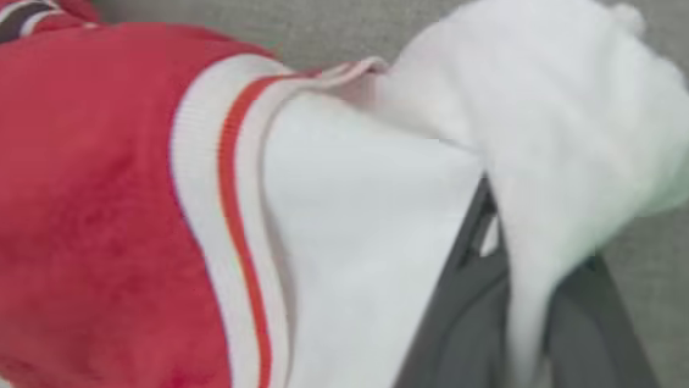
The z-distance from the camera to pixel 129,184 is 165 mm.
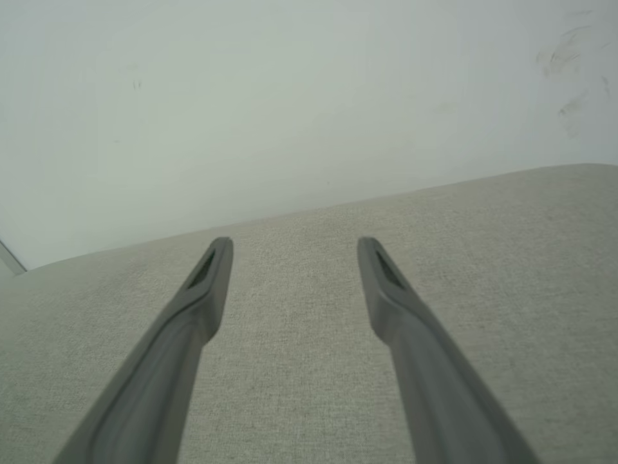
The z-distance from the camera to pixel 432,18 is 498 mm.
